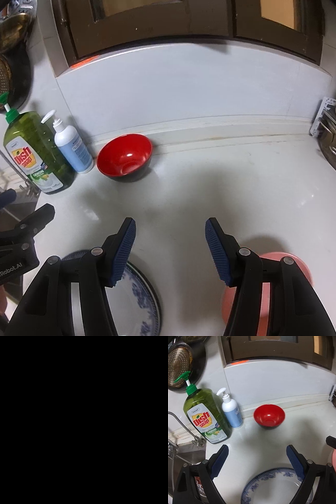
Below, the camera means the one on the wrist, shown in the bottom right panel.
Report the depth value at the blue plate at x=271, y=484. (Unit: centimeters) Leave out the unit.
17.2

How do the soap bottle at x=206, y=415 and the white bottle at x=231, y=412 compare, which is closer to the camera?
soap bottle

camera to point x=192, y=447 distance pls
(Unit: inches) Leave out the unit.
12.8

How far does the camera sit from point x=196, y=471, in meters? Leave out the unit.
0.053

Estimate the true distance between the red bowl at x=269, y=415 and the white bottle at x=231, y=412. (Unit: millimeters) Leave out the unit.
163

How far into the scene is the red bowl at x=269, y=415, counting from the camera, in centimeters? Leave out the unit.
34.2

